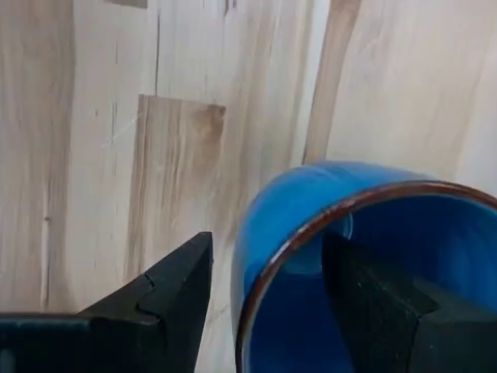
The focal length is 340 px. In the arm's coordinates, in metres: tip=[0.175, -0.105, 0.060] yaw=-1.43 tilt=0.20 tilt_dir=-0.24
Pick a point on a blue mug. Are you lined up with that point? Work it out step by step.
Blue mug: at (446, 259)
Where the gripper would land: (251, 202)
Error right in the picture: about 0.064 m
Error up in the picture: about -0.007 m
Picture right, in the arm's axes = (cos(yaw), sin(yaw)) = (cos(-1.43), sin(-1.43)) = (0.140, -0.990)
Picture up, in the arm's axes = (-sin(yaw), cos(yaw)) = (0.990, 0.140)
Move = error right * picture right + error up * picture up = 0.064 * (0.140, -0.990) + (-0.007) * (0.990, 0.140) = (0.002, -0.064) m
New position = tip + move = (0.175, -0.105) + (0.002, -0.064) = (0.177, -0.169) m
Distance to move = sqrt(0.002^2 + (-0.064)^2) = 0.064 m
Lined up (within 0.02 m)? 0.064 >= 0.02, so no
